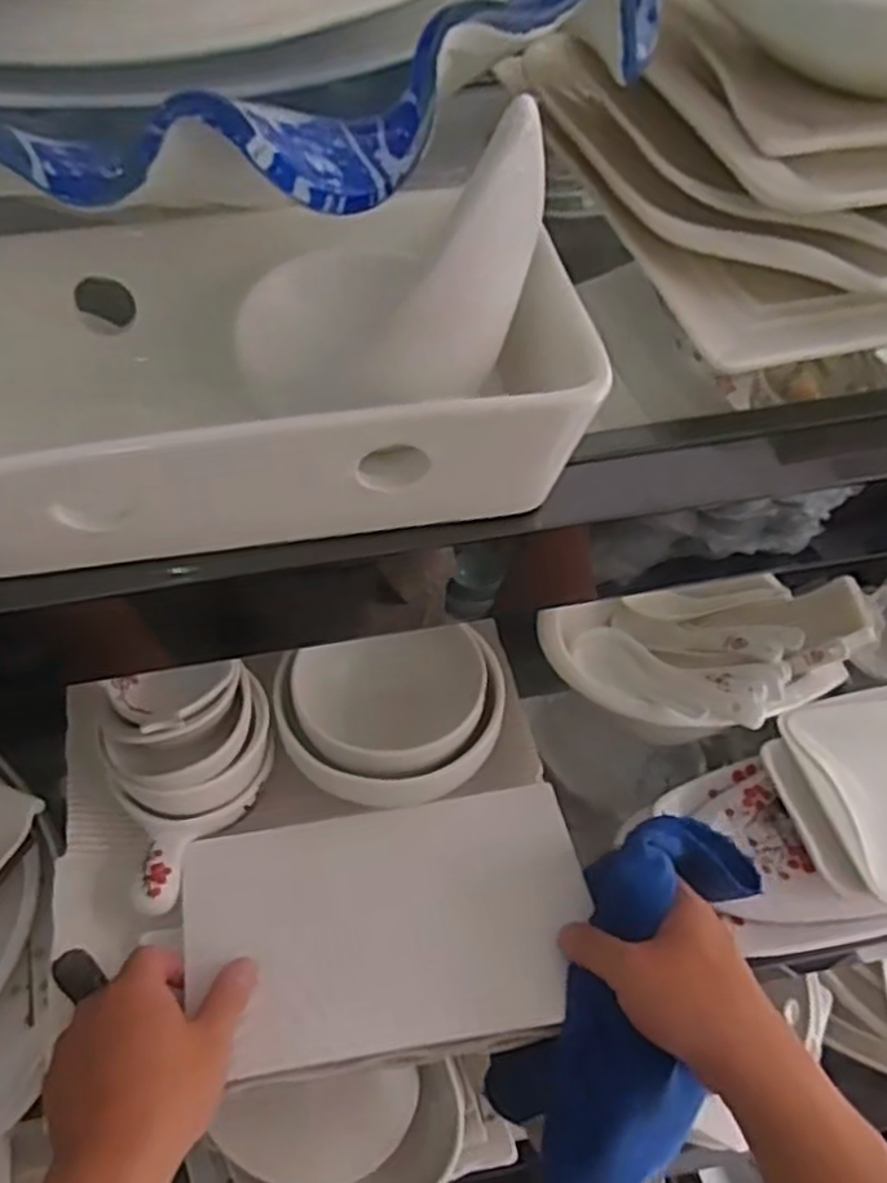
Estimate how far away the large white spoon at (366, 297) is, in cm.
27.2
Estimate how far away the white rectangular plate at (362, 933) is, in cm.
51.5
